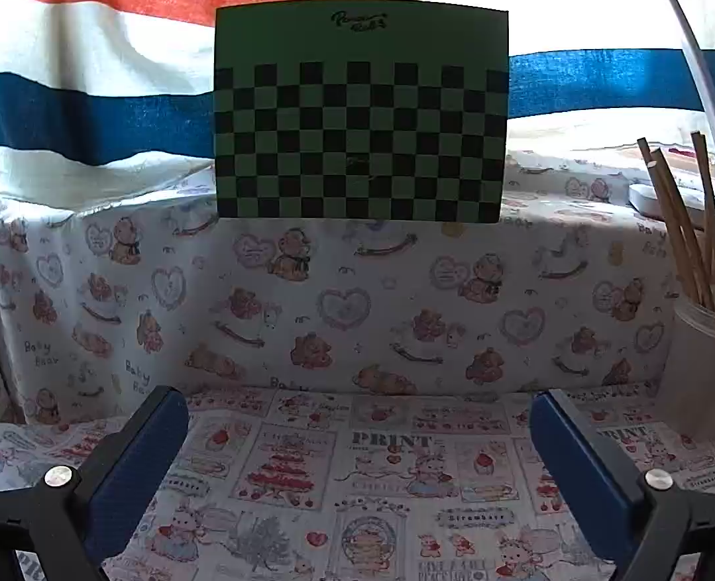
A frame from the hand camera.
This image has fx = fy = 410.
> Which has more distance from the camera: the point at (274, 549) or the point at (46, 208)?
point at (46, 208)
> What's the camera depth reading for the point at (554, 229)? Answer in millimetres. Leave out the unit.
255
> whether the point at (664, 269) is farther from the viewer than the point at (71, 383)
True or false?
False
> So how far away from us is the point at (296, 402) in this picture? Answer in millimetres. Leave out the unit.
293
